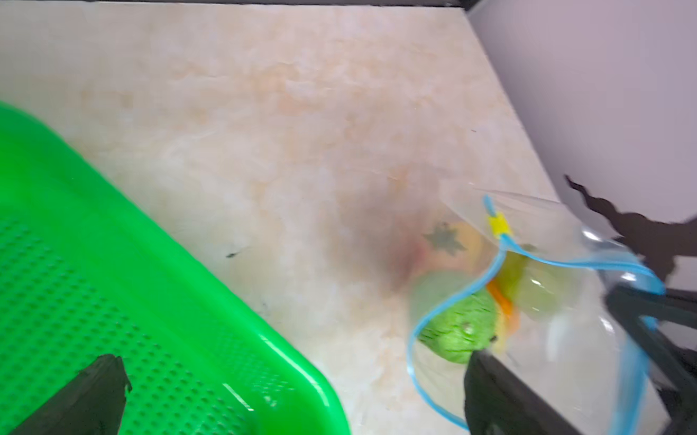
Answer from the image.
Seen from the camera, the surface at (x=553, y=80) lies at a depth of 68.5 cm.
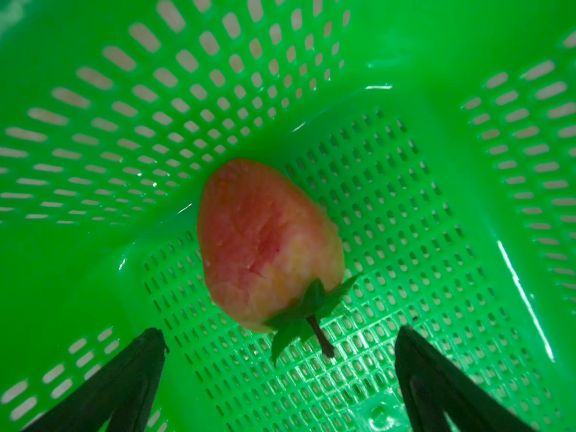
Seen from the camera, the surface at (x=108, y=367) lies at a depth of 7.0 cm.
